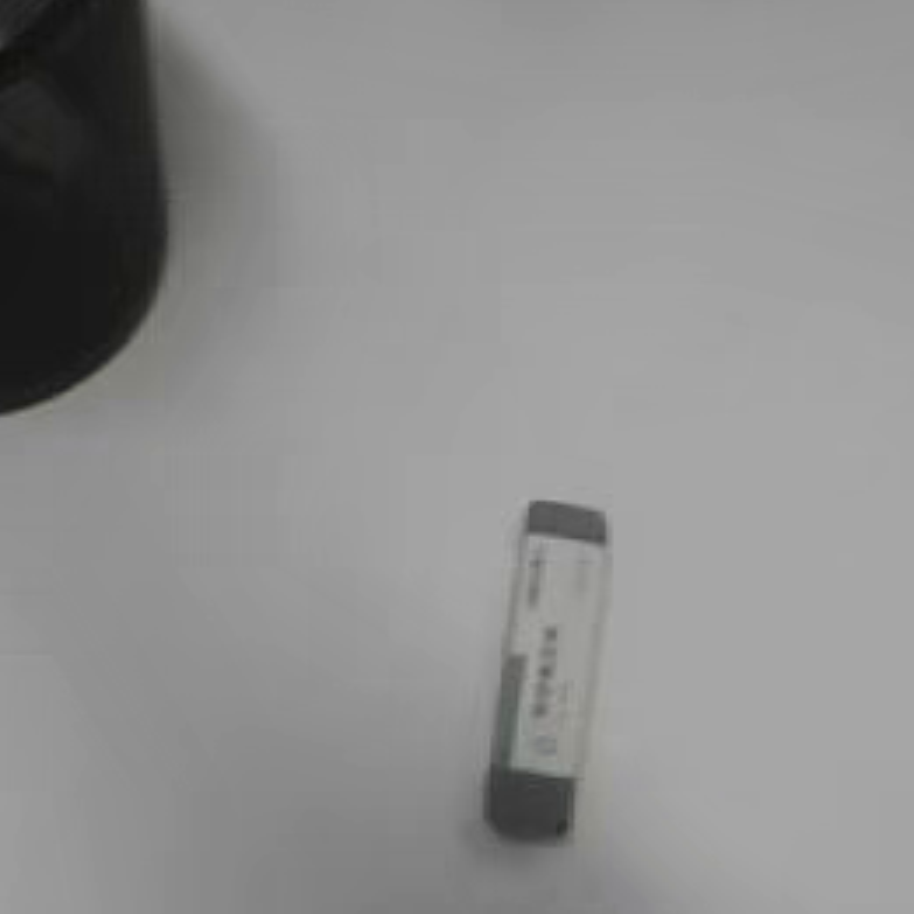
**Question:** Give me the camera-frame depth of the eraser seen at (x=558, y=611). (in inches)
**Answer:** 12.4 inches

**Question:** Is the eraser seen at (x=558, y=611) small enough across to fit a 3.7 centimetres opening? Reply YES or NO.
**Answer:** YES

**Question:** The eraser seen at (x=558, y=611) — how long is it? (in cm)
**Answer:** 6.4 centimetres

